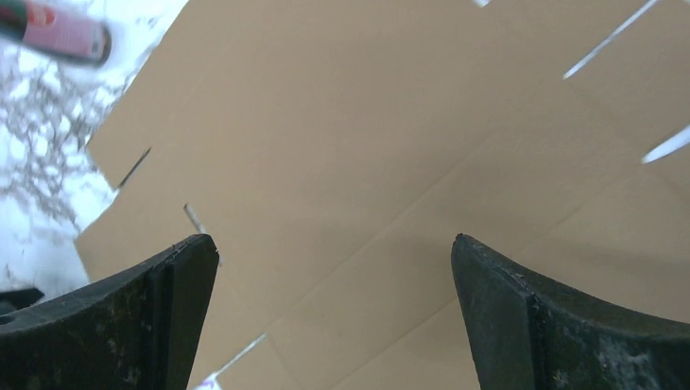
(1) Is the distance from the camera to pixel [397, 247] greater than the distance to pixel [527, 284]?
Solution: Yep
(2) How much farther off is pixel [173, 44] than pixel [160, 274]?
Solution: Approx. 9in
(3) Pixel [568, 161] and pixel [330, 297]: which of them is farther from the lens?
Solution: Pixel [330, 297]
(4) Give me the range from the camera to pixel [138, 381].
Solution: Approx. 4in
(5) Pixel [568, 161] and pixel [397, 247]: distance?
Solution: Approx. 4in
